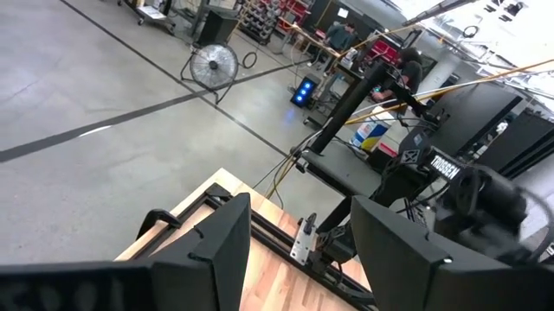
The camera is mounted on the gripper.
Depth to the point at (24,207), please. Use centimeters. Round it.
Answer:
133 cm.
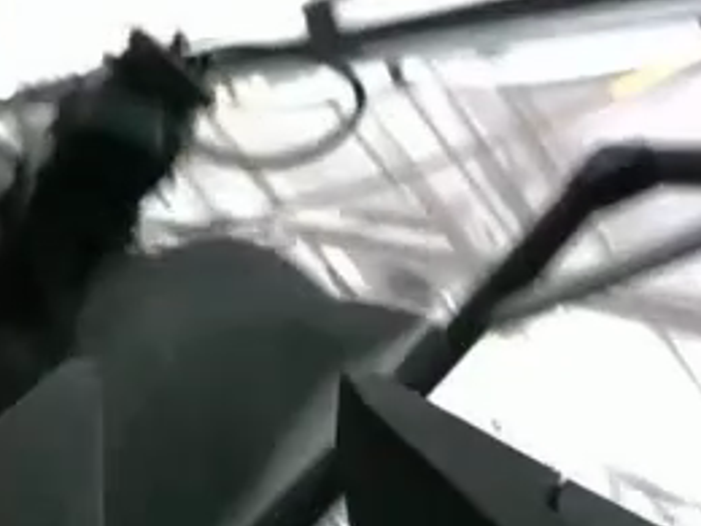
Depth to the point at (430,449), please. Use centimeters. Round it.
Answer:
9 cm.
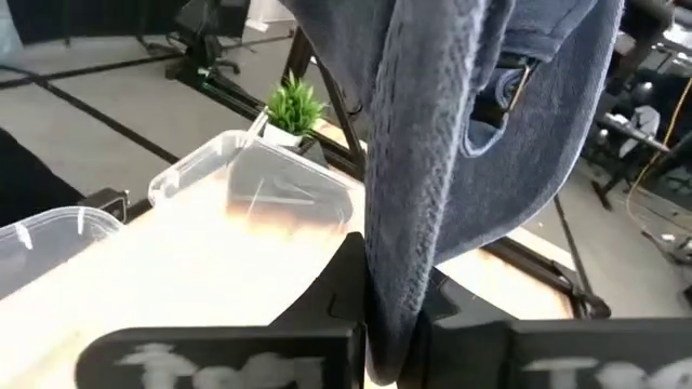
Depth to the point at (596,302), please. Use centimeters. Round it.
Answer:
71 cm.
